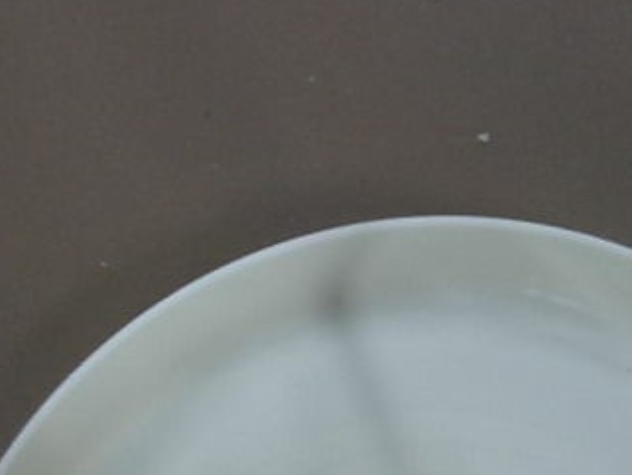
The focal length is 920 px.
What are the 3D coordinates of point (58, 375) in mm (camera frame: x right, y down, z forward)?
(-51, 27, 182)

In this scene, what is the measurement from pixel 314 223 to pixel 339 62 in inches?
1.35

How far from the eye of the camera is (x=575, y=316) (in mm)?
172

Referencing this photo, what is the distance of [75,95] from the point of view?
192 mm

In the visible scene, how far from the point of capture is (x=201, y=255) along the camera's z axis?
18.5 cm

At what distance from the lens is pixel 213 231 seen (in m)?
0.186

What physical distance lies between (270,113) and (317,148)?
0.040 ft

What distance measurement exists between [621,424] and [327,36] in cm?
9.7

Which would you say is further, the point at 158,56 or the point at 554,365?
the point at 158,56

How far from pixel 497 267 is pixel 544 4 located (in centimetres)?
5.9

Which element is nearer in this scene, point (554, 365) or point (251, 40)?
point (554, 365)

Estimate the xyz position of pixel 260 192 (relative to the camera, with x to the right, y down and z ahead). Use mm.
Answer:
(-11, -9, 187)

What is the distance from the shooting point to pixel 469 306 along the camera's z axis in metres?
0.173

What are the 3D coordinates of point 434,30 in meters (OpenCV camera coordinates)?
(0.025, -0.043, 0.192)

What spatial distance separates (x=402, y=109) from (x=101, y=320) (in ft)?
0.244

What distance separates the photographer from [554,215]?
184mm

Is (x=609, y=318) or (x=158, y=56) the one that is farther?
(x=158, y=56)

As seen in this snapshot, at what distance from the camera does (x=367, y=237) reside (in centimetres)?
17.0

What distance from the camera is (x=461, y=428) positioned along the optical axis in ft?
0.560

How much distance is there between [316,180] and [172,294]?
0.039 meters

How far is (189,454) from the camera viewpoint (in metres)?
0.171
